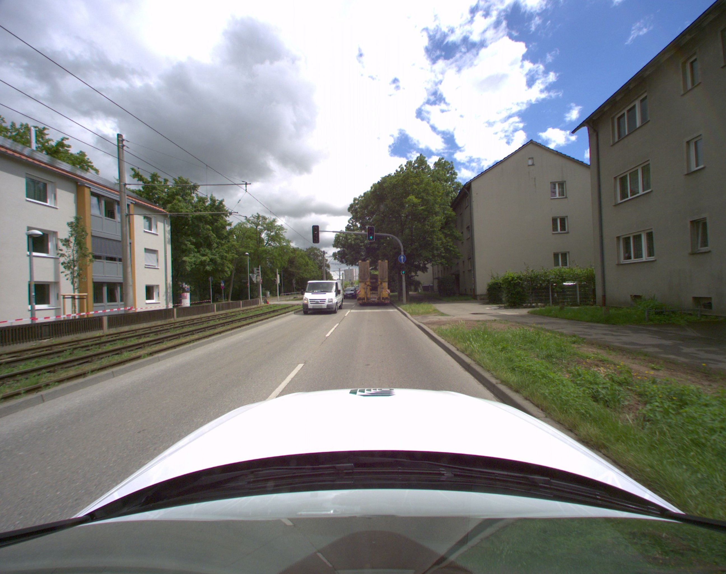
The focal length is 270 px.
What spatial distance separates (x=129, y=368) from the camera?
16.8ft

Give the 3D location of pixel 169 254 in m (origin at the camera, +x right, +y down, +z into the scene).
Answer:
(-16.46, -2.50, 22.46)

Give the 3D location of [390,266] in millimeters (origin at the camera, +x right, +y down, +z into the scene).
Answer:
(1764, -1498, 21777)

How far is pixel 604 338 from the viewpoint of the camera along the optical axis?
655cm

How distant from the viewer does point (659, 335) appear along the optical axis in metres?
6.62

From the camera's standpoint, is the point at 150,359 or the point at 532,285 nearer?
the point at 150,359

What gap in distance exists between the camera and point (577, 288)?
50.8ft

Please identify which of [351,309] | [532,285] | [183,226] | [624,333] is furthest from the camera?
[183,226]

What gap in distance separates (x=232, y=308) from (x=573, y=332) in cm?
2188

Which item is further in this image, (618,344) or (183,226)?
(183,226)

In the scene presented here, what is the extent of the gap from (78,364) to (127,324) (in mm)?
7061

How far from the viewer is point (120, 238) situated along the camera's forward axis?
577 inches

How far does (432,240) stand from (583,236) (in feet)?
39.9

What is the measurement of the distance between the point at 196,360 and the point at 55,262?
51.2 feet

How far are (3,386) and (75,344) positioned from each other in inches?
209

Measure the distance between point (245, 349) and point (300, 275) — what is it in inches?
2690

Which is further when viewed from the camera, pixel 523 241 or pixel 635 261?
pixel 523 241

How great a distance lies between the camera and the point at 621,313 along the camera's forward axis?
9.39 m

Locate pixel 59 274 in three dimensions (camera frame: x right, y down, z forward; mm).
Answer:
(-16469, -578, 14503)

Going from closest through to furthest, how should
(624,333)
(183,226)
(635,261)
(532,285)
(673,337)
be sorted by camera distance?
(673,337) < (624,333) < (635,261) < (532,285) < (183,226)

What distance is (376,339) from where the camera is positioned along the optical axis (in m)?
7.88

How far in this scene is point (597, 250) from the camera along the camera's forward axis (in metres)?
13.2

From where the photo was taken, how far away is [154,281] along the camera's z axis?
20833 millimetres
